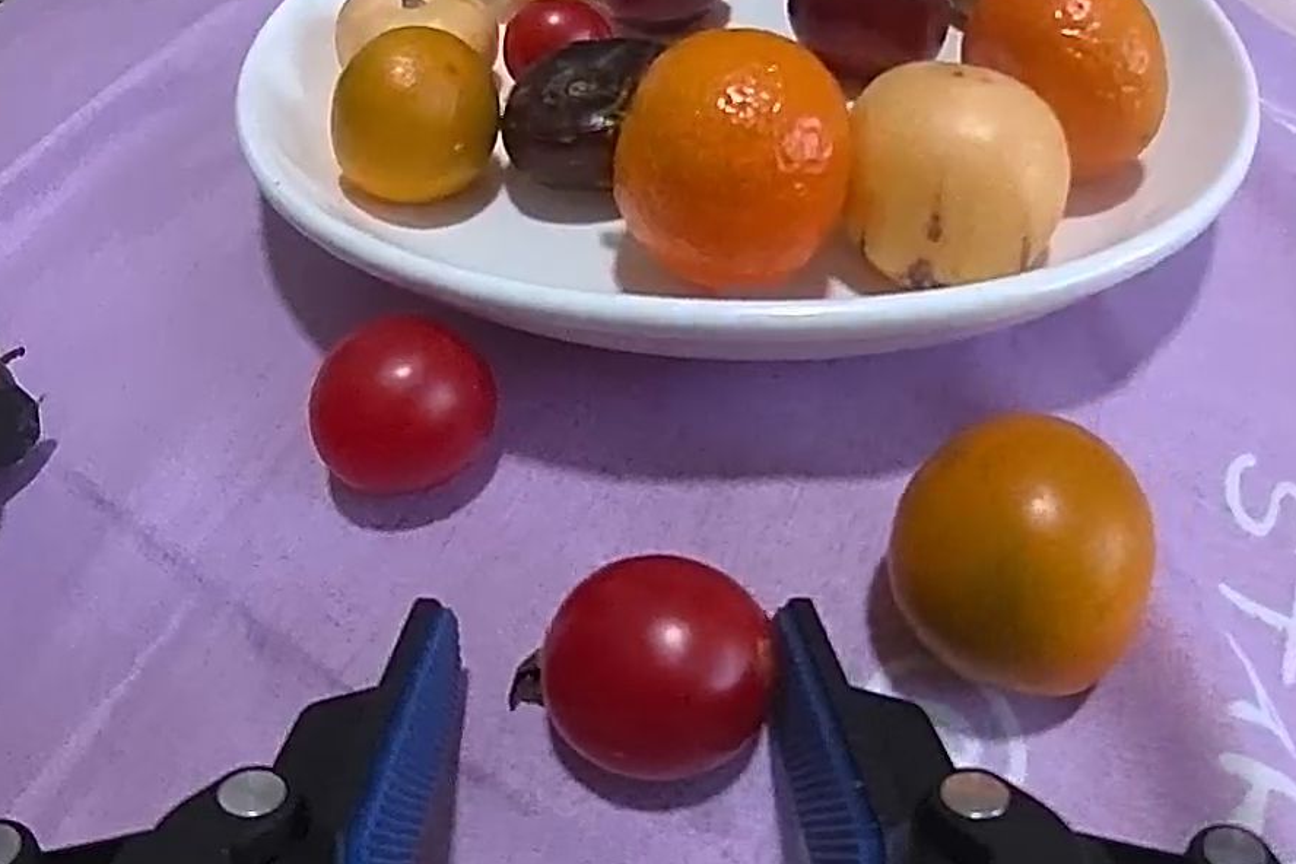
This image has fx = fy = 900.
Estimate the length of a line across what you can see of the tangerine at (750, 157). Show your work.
Actual span ≈ 4.0 cm
Endpoints: (615, 157), (850, 157)
Span in pixels = 850 − 615 = 235 px
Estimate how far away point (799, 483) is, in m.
0.149
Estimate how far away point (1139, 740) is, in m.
0.109
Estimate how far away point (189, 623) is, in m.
0.145
